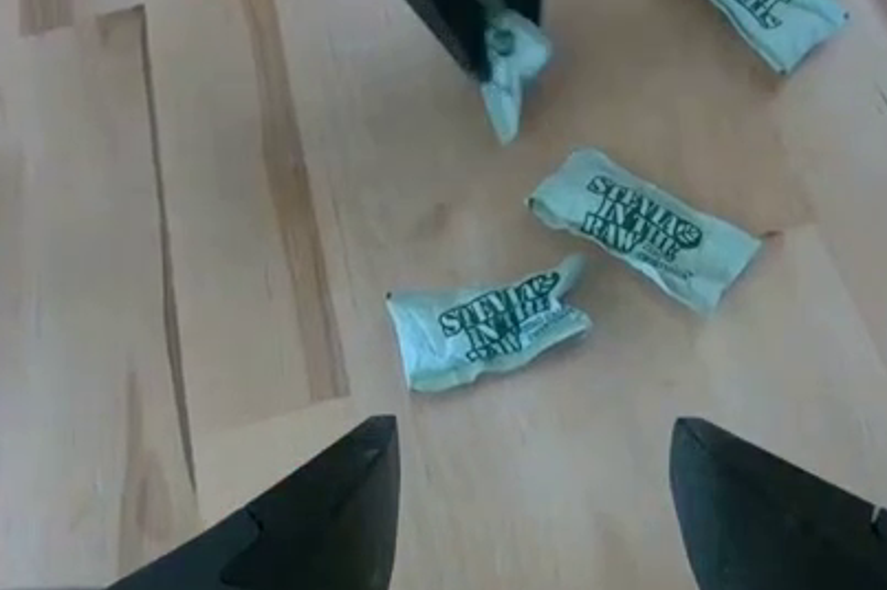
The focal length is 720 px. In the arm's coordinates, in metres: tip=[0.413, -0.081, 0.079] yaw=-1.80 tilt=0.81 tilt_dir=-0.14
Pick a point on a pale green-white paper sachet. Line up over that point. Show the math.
Pale green-white paper sachet: pixel (595, 203)
Spot straight below the gripper: (541, 527)
Offset right in the picture ≈ 0.017 m
Offset up in the picture ≈ 0.079 m
Picture right, in the arm's axes = (cos(yaw), sin(yaw)) = (cos(-1.80), sin(-1.80)) = (-0.227, -0.974)
Picture up, in the arm's axes = (-sin(yaw), cos(yaw)) = (0.974, -0.227)
Move = offset right * picture right + offset up * picture up = 0.017 * (-0.227, -0.974) + 0.079 * (0.974, -0.227) = (0.073, -0.034) m
New position = tip + move = (0.413, -0.081) + (0.073, -0.034) = (0.486, -0.115) m
Distance to move = sqrt(0.073^2 + (-0.034)^2) = 0.081 m
Lined up to begin with (within 0.02 m)? 0.081 >= 0.02, so no
